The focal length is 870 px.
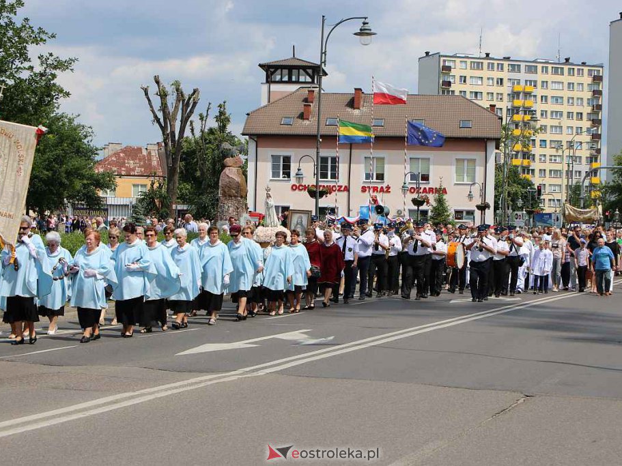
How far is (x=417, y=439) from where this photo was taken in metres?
6.89

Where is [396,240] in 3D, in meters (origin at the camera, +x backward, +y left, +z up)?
(-22.93, -2.24, -0.20)

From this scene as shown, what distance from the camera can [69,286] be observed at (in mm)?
15988

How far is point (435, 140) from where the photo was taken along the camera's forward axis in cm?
4414

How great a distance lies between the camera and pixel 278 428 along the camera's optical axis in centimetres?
720

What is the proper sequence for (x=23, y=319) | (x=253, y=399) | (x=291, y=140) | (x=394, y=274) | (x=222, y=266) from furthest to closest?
(x=291, y=140) > (x=394, y=274) > (x=222, y=266) > (x=23, y=319) > (x=253, y=399)

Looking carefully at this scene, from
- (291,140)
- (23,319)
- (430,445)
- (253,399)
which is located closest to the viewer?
(430,445)

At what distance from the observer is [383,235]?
2296 cm

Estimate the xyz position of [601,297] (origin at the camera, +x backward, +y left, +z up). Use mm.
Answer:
(-24972, -8350, -1862)

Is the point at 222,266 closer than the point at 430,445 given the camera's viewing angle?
No

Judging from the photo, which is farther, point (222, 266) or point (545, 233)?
point (545, 233)

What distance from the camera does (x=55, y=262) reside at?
13.8 meters

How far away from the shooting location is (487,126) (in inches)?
2469

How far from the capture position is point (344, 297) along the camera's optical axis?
2121cm

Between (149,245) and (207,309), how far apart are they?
2.50 meters

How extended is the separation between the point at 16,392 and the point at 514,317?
1139 centimetres

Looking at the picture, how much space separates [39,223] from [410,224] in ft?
65.0

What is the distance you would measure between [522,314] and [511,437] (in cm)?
1184

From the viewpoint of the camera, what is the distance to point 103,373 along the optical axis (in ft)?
33.0

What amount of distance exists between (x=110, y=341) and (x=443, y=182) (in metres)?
51.0

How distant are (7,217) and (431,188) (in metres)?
52.2

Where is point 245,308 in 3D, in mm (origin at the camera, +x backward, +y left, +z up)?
(-17034, 1276, -1463)

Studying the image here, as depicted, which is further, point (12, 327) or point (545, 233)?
point (545, 233)
